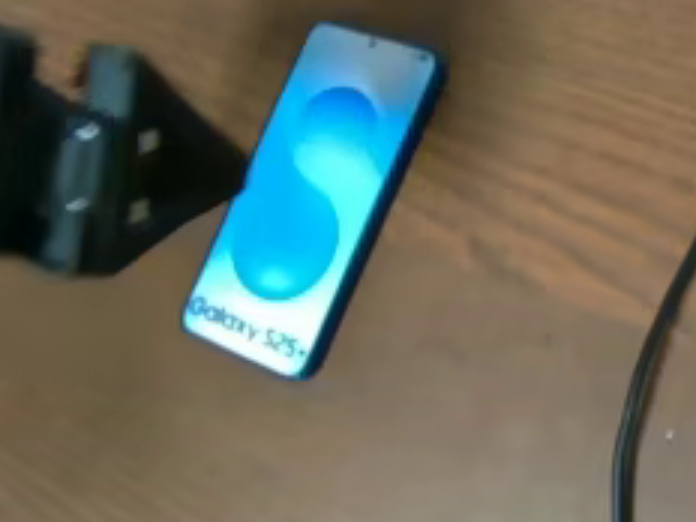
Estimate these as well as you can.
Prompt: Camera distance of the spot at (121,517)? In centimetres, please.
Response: 45.9

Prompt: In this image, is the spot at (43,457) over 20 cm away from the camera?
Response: Yes.

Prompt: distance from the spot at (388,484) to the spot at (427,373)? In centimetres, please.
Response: 4.8

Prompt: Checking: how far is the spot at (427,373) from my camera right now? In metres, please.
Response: 0.405

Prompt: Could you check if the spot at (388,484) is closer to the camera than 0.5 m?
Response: Yes.

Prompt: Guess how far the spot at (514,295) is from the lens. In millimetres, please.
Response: 396

